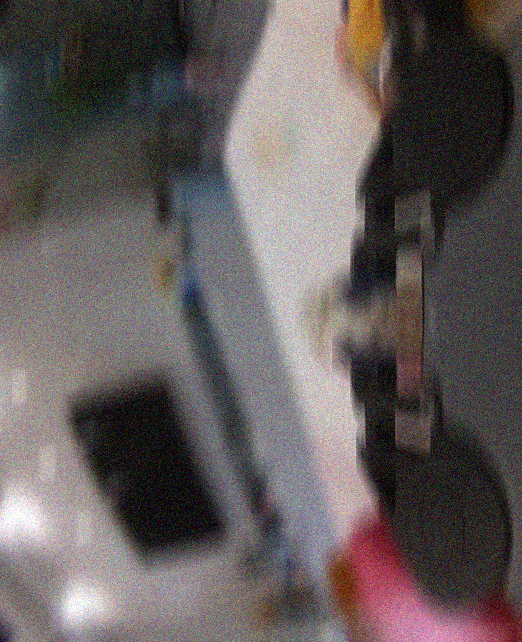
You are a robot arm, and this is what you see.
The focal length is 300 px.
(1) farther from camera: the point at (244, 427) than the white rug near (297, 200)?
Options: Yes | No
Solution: Yes
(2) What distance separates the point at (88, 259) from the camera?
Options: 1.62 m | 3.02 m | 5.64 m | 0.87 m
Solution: 1.62 m
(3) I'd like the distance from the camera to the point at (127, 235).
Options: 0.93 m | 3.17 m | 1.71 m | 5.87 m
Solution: 1.71 m
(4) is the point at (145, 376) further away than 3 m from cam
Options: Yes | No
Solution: No
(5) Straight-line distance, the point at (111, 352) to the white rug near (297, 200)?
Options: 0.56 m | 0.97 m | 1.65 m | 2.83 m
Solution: 1.65 m
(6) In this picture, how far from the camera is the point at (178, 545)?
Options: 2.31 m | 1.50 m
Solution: 1.50 m
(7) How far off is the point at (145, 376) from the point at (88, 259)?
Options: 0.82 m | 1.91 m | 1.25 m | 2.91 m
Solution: 0.82 m
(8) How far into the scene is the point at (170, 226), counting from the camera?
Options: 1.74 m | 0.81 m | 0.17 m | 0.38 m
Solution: 1.74 m
